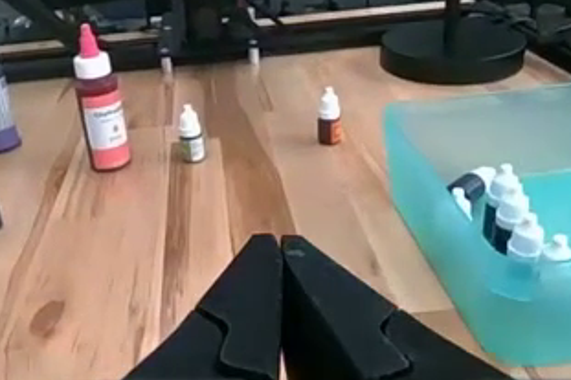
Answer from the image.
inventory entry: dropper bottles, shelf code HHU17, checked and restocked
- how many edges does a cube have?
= twelve edges
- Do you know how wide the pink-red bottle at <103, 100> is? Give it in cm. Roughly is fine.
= 4
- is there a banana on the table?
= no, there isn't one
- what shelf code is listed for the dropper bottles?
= HHU17
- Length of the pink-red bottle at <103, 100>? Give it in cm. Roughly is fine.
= 12
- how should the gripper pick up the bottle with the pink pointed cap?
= grip it gently around the middle of its body and keep it upright so it doesn't tip or leak.
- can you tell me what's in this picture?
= a black gripper points over a wooden table with a few small squeeze bottles standing on it and a teal see-through bin holding more of them on the right.
